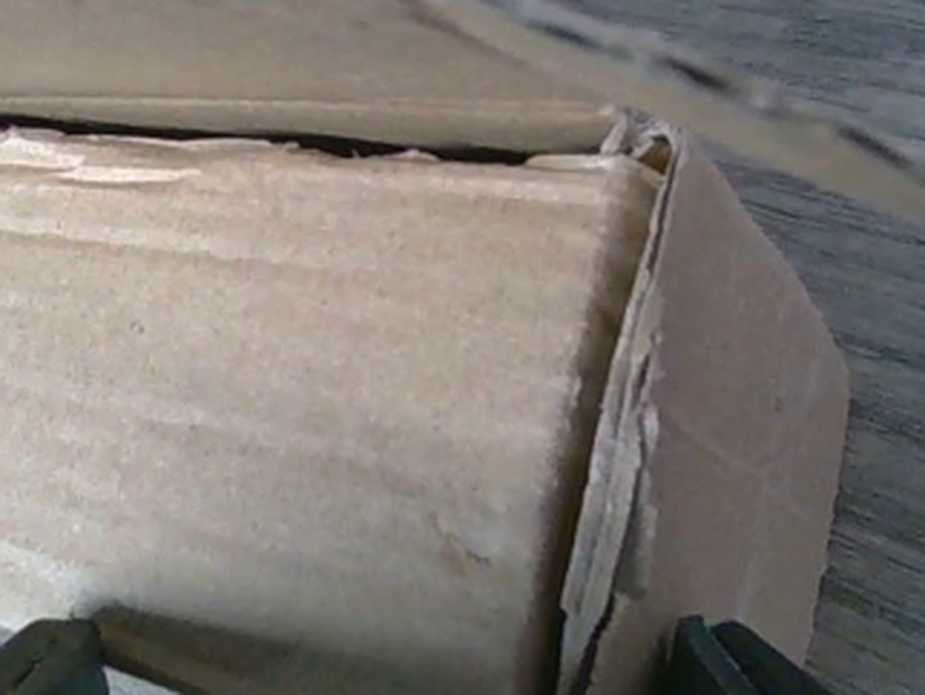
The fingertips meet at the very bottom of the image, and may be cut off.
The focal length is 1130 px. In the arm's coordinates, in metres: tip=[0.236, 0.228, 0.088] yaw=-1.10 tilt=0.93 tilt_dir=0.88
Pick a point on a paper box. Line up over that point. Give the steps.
Paper box: at (389, 377)
Going straight down, the gripper lands at: (386, 688)
Gap right in the image: about 0.007 m
Gap up in the image: about 0.023 m
Image right, in the arm's axes = (cos(yaw), sin(yaw)) = (cos(-1.10), sin(-1.10)) = (0.454, -0.891)
Image up, in the arm's axes = (-sin(yaw), cos(yaw)) = (0.891, 0.454)
Move = gap right * image right + gap up * image up = 0.007 * (0.454, -0.891) + 0.023 * (0.891, 0.454) = (0.024, 0.004) m
New position = tip + move = (0.236, 0.228) + (0.024, 0.004) = (0.260, 0.232) m
Distance to move = sqrt(0.024^2 + 0.004^2) = 0.024 m
Lined up before moving (within 0.02 m)? 0.024 >= 0.02, so no
